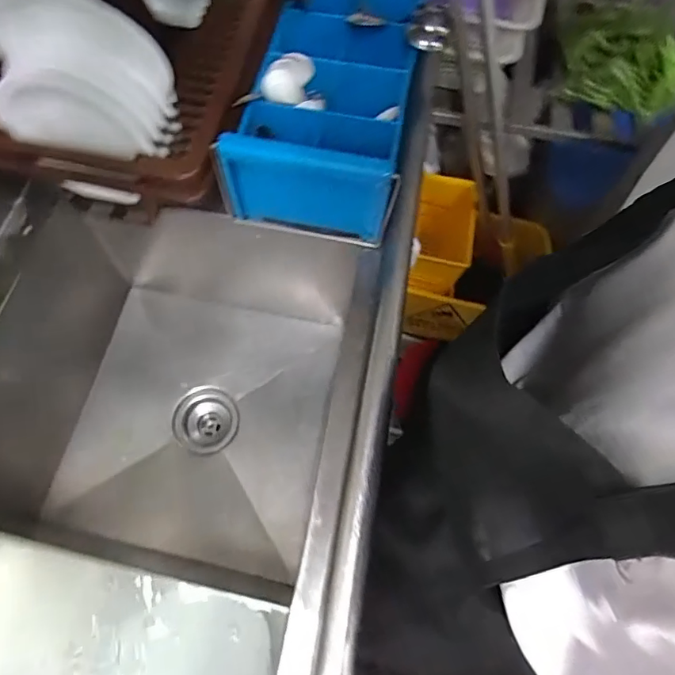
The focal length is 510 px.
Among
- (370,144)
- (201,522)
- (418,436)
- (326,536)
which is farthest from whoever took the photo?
(201,522)

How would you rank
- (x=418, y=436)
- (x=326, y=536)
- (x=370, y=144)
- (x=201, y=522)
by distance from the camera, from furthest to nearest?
(x=201, y=522)
(x=370, y=144)
(x=326, y=536)
(x=418, y=436)

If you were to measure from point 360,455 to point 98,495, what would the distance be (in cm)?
56.2

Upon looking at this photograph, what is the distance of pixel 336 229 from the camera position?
2.244ft

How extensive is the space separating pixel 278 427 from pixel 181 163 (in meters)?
0.512

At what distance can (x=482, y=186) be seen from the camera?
3.895 ft

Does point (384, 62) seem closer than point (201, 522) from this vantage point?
Yes

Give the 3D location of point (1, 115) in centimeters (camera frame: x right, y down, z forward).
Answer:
(-37.3, -24.6, 52.3)

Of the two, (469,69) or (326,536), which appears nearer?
(326,536)

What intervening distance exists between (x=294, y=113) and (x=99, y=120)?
0.768 feet

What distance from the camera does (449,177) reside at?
46.14 inches

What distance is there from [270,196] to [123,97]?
20.0 centimetres

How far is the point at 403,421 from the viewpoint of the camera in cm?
51.2

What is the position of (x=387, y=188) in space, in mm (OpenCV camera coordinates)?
(56, -169, 565)

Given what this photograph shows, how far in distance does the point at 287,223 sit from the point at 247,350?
1.206ft

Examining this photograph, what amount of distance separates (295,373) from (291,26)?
1.905 ft

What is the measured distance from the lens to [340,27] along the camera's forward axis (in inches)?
26.61

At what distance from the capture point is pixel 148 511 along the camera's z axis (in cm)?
89.5

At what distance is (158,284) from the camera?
3.213ft

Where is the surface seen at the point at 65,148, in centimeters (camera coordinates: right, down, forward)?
(-32.4, -22.4, 56.7)

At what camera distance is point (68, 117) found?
0.529m

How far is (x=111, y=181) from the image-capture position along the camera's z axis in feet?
1.974

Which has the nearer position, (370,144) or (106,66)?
(106,66)
